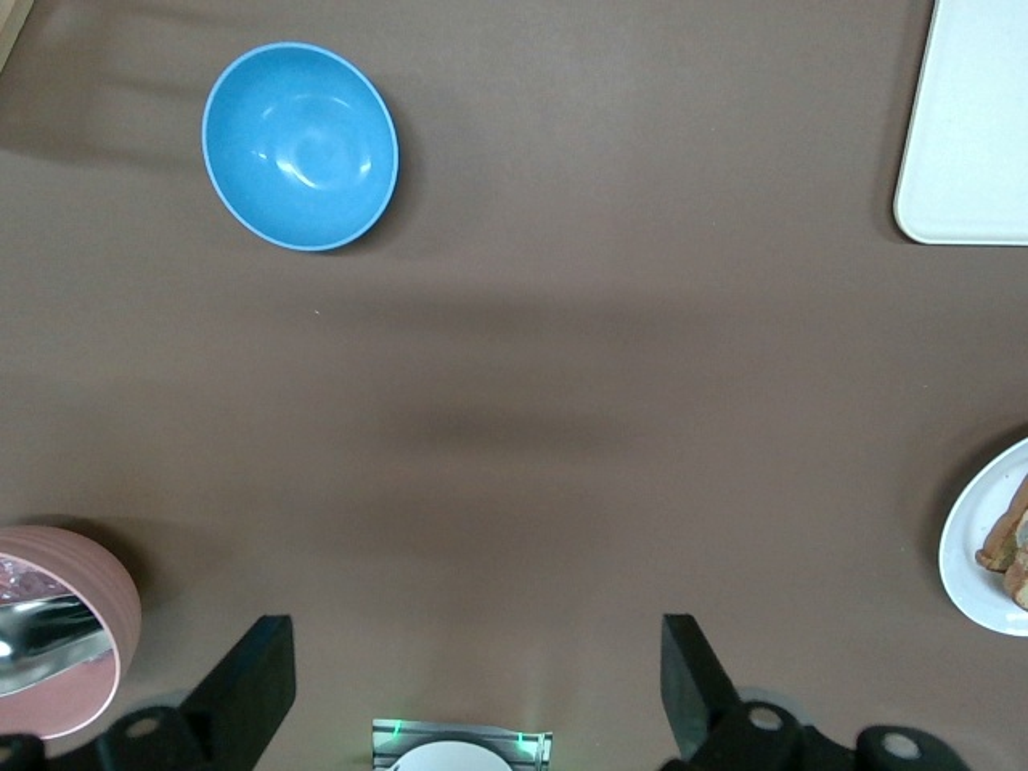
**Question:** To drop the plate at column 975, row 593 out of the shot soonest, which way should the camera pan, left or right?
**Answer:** left

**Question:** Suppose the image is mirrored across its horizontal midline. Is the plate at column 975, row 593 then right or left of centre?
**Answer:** right

